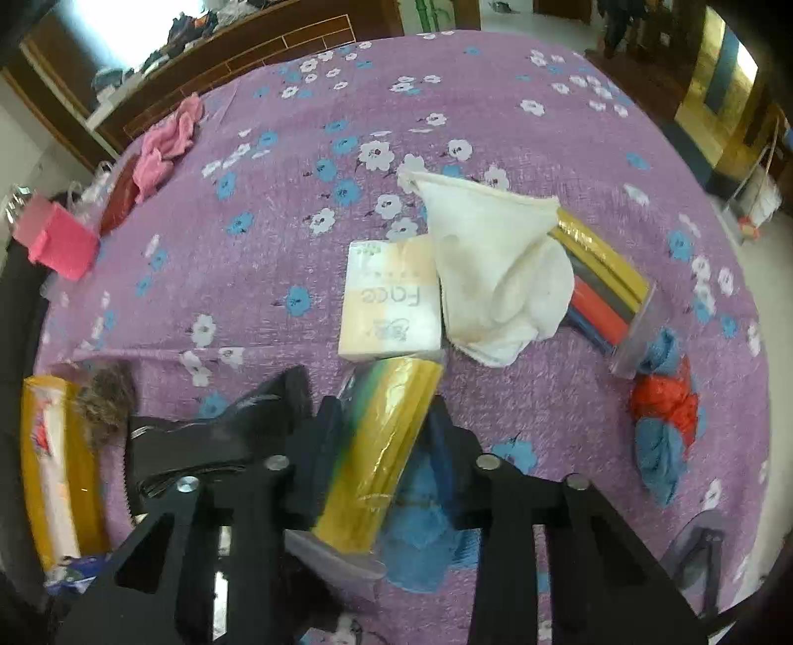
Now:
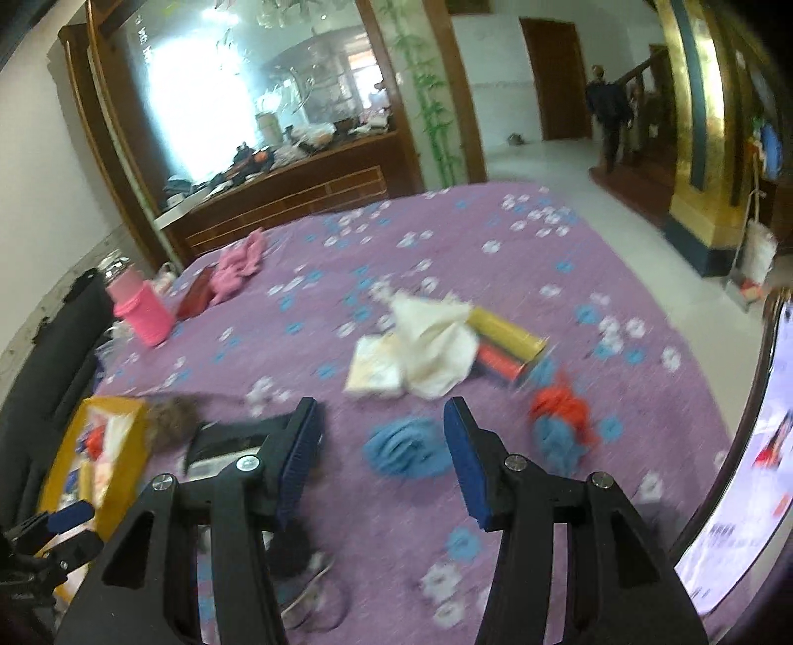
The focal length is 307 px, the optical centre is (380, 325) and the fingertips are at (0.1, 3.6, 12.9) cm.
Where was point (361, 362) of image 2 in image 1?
[362, 294]
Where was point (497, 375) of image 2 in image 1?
[590, 332]
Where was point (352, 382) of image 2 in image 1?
[351, 335]
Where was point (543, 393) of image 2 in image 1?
[659, 377]
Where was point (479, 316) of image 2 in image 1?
[565, 224]
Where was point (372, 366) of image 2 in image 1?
[385, 306]
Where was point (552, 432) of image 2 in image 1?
[663, 445]
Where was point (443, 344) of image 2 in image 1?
[526, 278]
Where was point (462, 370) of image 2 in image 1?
[548, 321]
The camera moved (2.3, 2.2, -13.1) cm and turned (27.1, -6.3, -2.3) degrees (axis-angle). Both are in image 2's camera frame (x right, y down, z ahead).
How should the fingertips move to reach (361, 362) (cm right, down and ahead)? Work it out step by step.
Match in image 1: (362, 294)
Lens distortion: small
Without the rotation = (362, 294) rotated by (-27.1, 6.3, 2.3) degrees = (395, 445)
Disparity in y = 445 - 362 = 83 px
Pixels from centre = 445 - 325 = 120 px
Depth = (focal length * move down - pixels from centre * move ahead) / disparity = (307 * 2.2 - 120 * (-13.1)) / 83 = (675.4 - (-1572)) / 83 = 2247.4 / 83 = 27.1 cm
Right of the camera = (x - centre x) * depth / focal length = (361 - 380) * 27.1 / 307 = -1.7 cm
Down from the camera = (y - centre y) * depth / focal length = (362 - 325) * 27.1 / 307 = 3.3 cm
From the fingertips = (right, down, depth) - fingertips = (-1.7, 3.3, 27.1) - (0.1, 3.6, 12.9) = (-1.8, -0.3, 14.2) cm
Is that point where the fingertips would close? no
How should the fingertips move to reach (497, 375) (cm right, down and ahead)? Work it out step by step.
Match in image 1: (590, 332)
Lens distortion: too large to triangulate
Estimated depth: about 23.2 cm
Right of the camera: about 9.4 cm
Down from the camera: about 4.0 cm
From the fingertips = (right, down, depth) - fingertips = (9.4, 4.0, 23.2) - (0.1, 3.6, 12.9) = (9.3, 0.4, 10.3) cm
Is that point where the fingertips would close? no
